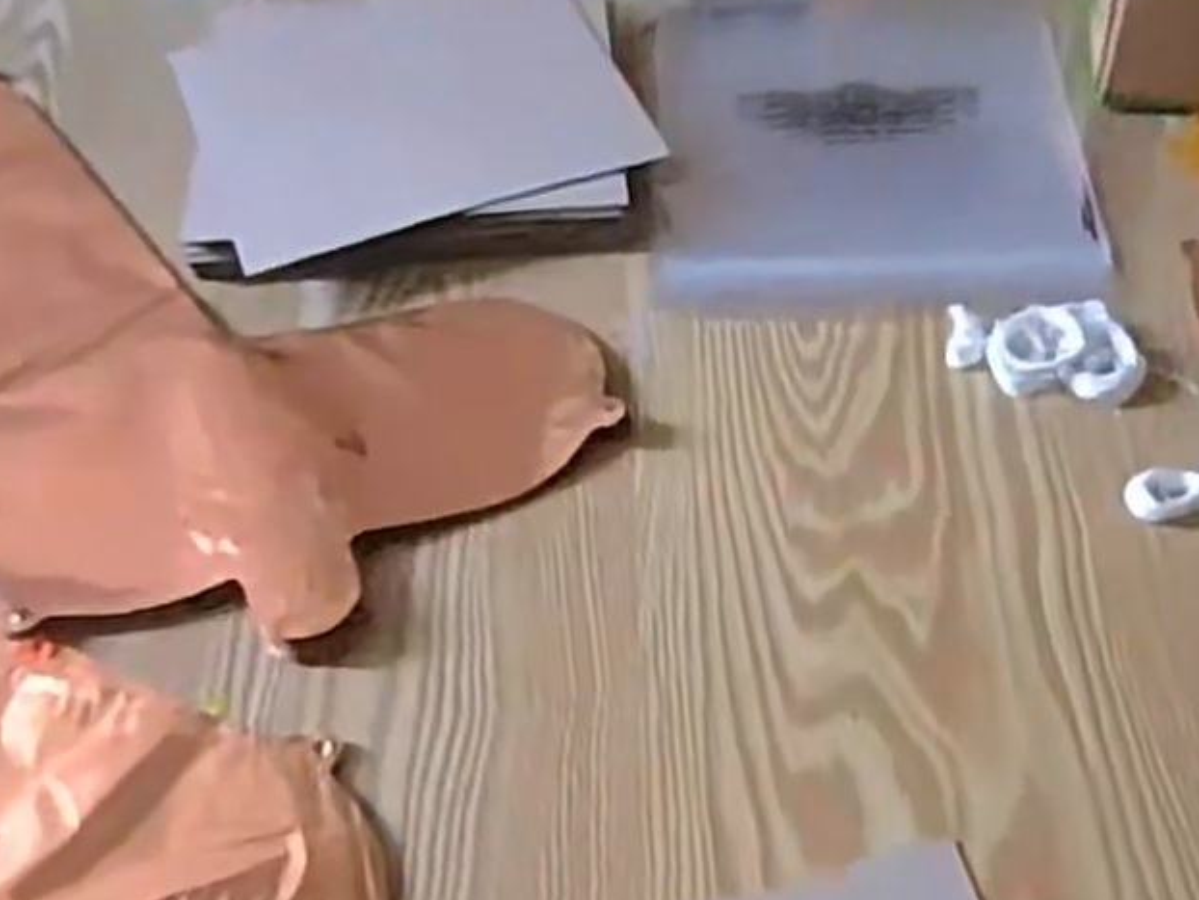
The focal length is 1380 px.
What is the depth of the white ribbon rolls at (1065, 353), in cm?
56.5
